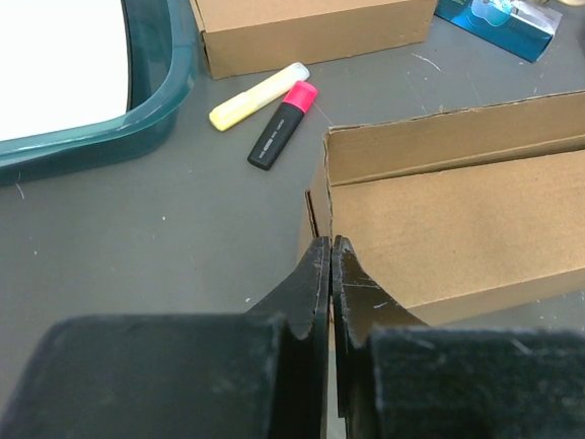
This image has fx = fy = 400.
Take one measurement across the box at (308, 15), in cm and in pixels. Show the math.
Actual size ≈ 25.9 cm
Opposite edges: (195, 15), (432, 15)
Apparent size = 432 - 195 = 237 px
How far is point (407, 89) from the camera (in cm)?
44.7
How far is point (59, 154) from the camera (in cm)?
32.5
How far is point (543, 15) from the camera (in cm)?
46.5
